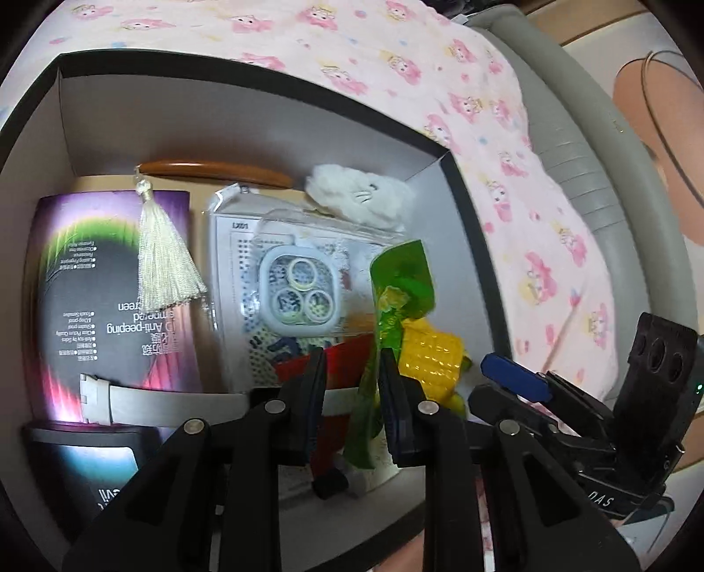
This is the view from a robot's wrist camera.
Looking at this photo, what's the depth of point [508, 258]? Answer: 0.359m
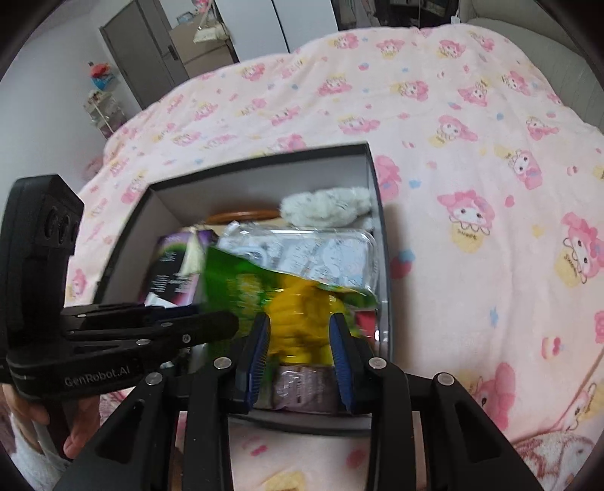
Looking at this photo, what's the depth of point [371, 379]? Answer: 0.070m
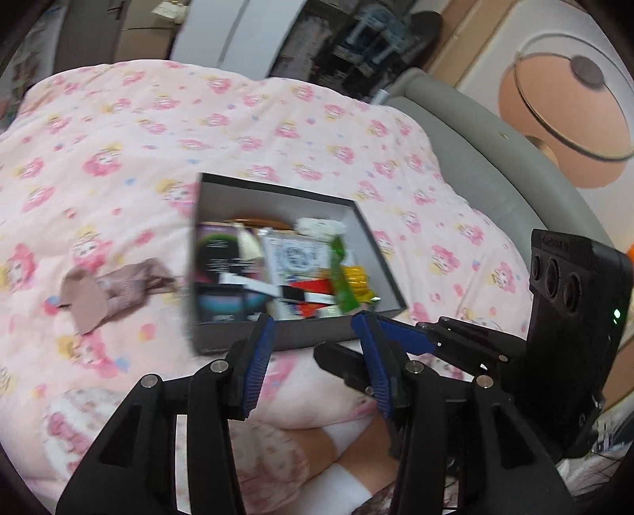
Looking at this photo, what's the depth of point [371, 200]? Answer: 0.679m
